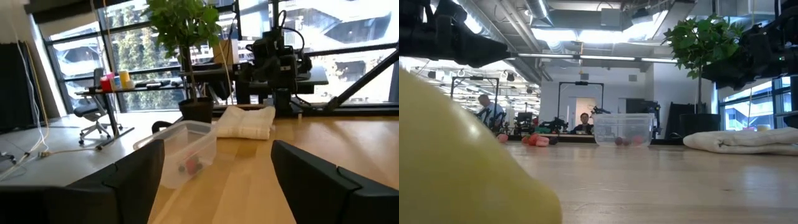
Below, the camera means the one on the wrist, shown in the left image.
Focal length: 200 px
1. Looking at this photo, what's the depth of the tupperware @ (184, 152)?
0.38 meters.
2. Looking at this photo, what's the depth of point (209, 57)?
1.56 meters.
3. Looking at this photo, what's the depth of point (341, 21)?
2.70 meters.
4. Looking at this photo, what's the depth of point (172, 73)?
3.51 meters.
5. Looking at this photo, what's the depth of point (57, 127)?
3.96 meters.
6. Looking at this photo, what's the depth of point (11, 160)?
2.73 meters.
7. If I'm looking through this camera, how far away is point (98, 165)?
2.35 meters.
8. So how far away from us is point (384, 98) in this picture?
2.32 meters.
